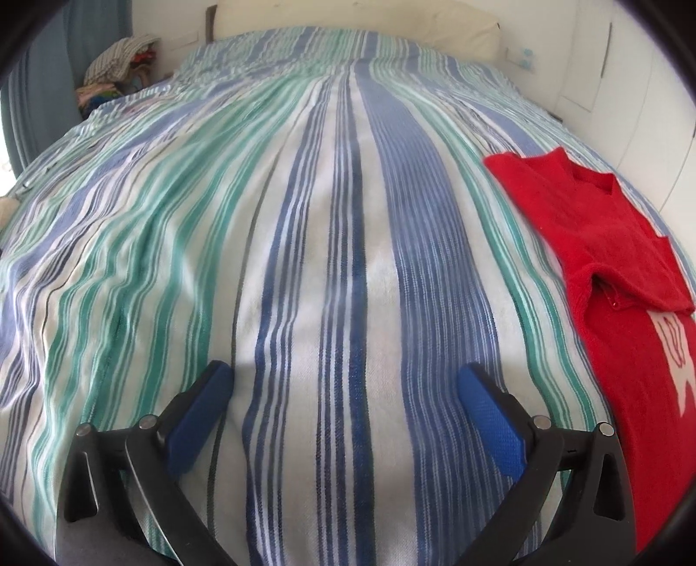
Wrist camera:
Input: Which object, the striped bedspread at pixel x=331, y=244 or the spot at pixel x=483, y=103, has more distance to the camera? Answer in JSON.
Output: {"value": "spot at pixel x=483, y=103"}
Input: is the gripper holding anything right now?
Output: No, there's nothing between the fingers.
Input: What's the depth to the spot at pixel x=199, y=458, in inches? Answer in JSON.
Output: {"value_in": 2.5}
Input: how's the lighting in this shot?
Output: Soft indoor daylight, fairly bright.
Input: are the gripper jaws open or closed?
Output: The jaws are open.
